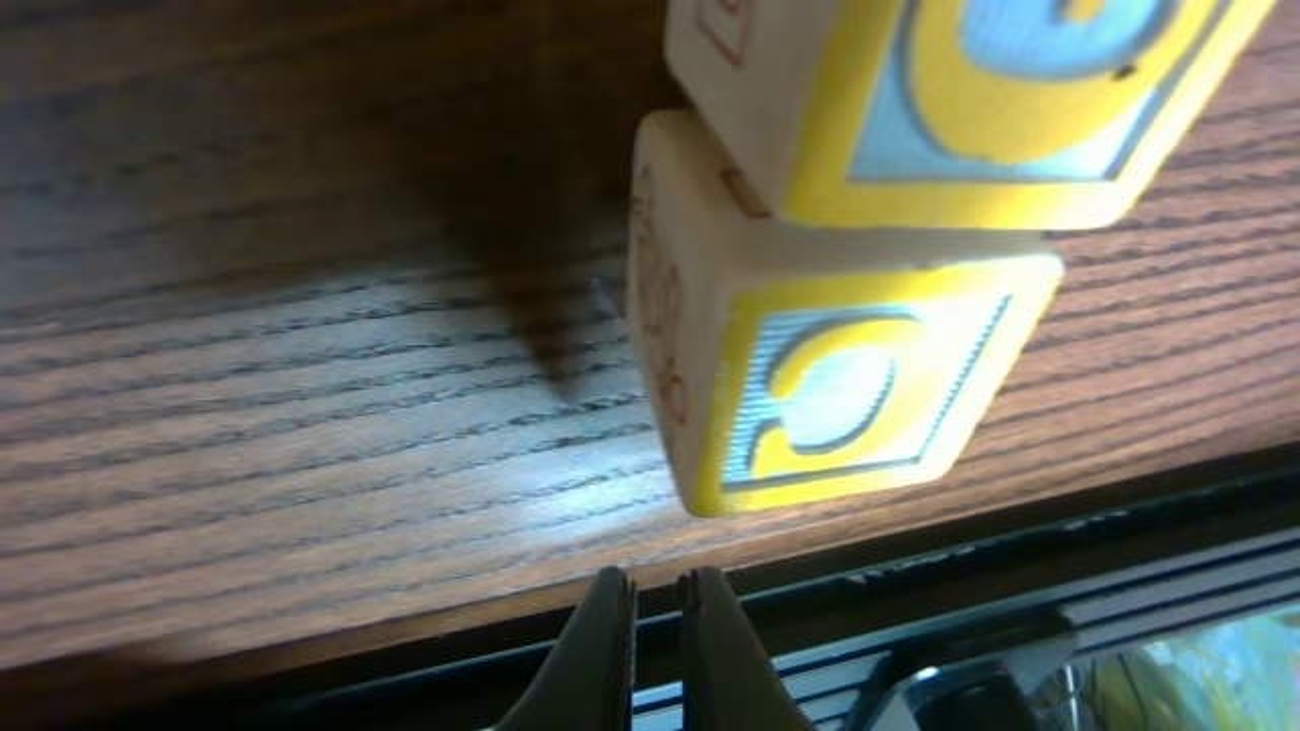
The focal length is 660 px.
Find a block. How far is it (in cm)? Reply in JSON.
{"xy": [904, 112], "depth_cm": 3.9}
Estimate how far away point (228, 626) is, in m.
0.111
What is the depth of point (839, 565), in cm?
13.9
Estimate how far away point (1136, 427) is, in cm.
13.5
